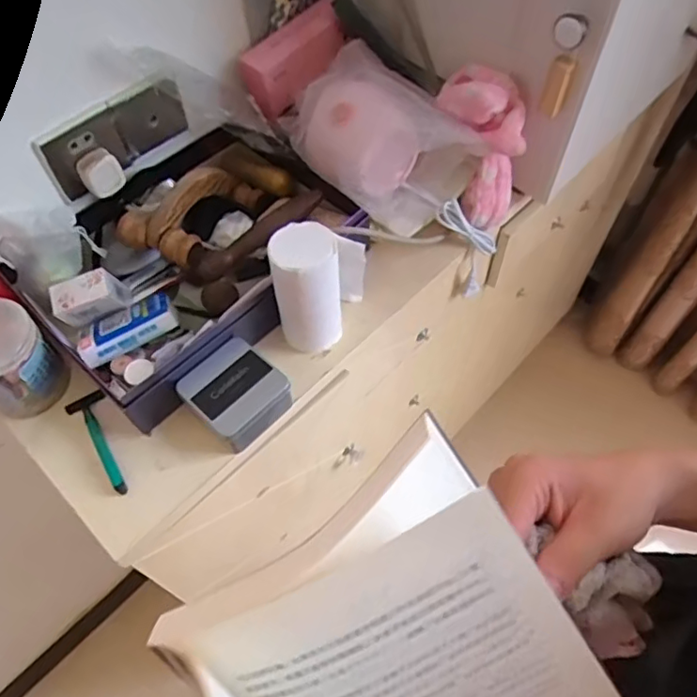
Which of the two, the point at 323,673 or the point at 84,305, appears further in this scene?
the point at 84,305

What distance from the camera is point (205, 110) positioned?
0.711 meters

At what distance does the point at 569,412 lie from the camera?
1.735 m

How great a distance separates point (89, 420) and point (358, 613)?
481mm

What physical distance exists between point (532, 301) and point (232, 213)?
114.0cm

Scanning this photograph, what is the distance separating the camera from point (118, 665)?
147.9 cm

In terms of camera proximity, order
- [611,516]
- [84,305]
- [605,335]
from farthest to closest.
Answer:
[605,335] → [84,305] → [611,516]

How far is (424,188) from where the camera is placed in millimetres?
732

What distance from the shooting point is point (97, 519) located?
22.04 inches

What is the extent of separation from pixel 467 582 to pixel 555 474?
0.403 feet

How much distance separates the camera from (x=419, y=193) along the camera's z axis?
73.1 centimetres

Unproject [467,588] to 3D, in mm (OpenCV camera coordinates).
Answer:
(42, 86, 207)

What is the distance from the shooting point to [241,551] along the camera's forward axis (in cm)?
82.1

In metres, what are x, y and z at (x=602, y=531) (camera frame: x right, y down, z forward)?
(0.127, 0.091, 0.290)

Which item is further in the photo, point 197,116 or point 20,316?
point 197,116

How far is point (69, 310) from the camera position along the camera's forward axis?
0.629 m

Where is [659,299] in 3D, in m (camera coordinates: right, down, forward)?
(0.811, -0.129, 1.516)

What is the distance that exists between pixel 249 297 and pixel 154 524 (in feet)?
0.790

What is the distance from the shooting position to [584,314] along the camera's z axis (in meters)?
1.824

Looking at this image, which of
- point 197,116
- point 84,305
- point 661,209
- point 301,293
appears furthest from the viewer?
point 661,209

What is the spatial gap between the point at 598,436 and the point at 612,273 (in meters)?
0.503

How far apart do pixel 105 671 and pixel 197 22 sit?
1501 millimetres

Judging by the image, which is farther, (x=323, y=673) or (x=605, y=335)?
(x=605, y=335)
